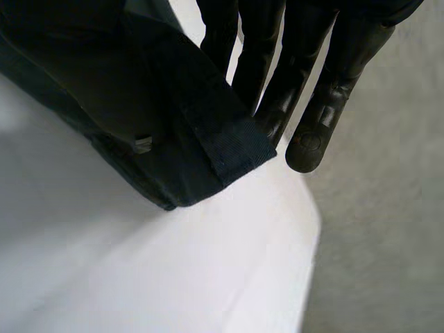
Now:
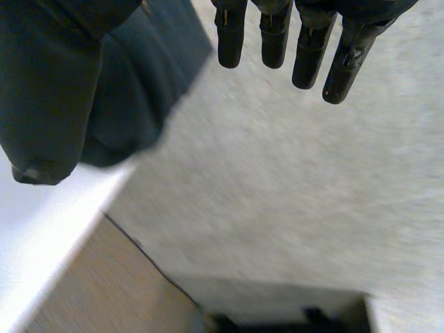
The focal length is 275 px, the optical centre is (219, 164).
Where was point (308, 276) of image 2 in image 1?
out of view
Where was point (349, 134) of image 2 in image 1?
out of view
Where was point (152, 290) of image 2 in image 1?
out of view
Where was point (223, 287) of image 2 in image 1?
out of view
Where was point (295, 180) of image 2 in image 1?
out of view
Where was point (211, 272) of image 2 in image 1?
out of view
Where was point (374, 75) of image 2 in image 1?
out of view
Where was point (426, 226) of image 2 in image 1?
out of view
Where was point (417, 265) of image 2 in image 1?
out of view
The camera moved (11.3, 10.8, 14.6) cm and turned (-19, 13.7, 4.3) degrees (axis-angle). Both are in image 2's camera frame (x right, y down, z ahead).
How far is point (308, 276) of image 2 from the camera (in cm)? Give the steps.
Match in image 1: out of view, so can't triangulate
Depth ~ 99.1 cm
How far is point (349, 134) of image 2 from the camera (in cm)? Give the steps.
Match in image 1: out of view, so can't triangulate
Depth ~ 61.5 cm
